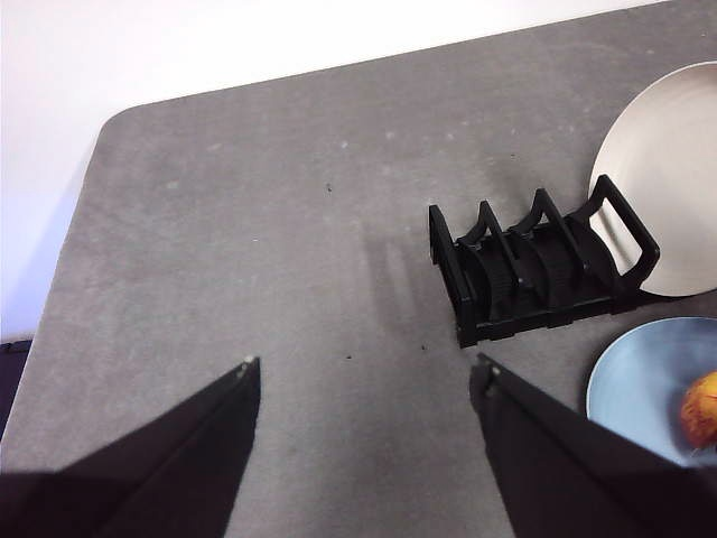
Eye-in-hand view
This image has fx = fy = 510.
**The blue plate at (641,378) lands on which side, right or left, if the image is flipped top-to-bottom?
[1] left
[2] right**
2

**If the camera rolled a half turn around its lens axis, which side of the image would the blue plate at (641,378) be on, right or left?
[1] right
[2] left**
2

